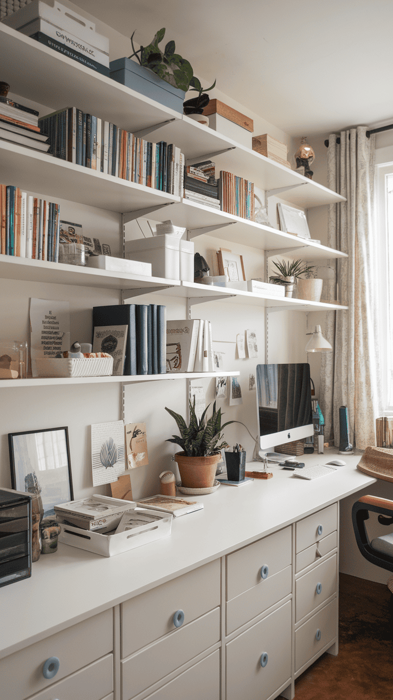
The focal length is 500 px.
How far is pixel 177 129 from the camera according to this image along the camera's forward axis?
1917mm

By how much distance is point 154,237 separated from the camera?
6.10 ft

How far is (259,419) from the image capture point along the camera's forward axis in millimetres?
2521

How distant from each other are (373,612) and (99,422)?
5.90ft

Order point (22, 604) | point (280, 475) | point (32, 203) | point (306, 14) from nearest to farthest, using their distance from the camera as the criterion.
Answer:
point (22, 604), point (32, 203), point (306, 14), point (280, 475)

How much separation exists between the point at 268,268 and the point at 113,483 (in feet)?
5.38

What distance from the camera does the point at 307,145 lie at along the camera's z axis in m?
3.06

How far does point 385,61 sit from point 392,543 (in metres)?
2.26

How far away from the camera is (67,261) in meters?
1.55

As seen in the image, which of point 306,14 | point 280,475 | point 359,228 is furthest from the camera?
point 359,228

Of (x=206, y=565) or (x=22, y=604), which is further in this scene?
(x=206, y=565)

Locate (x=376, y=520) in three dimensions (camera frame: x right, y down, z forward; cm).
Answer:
(104, 99, 289)

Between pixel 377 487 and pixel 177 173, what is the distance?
198 centimetres

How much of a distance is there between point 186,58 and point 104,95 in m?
0.95

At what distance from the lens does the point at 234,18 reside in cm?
205

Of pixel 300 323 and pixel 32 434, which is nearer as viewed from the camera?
pixel 32 434

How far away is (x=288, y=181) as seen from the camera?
275 cm

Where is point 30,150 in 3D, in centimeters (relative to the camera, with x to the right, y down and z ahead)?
(-45, -54, 135)

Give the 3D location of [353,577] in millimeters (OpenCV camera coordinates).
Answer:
(929, 1342, 2953)

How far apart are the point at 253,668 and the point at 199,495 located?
635 millimetres

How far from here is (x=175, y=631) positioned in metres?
1.38

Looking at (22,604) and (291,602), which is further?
(291,602)

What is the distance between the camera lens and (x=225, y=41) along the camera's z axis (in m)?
2.21
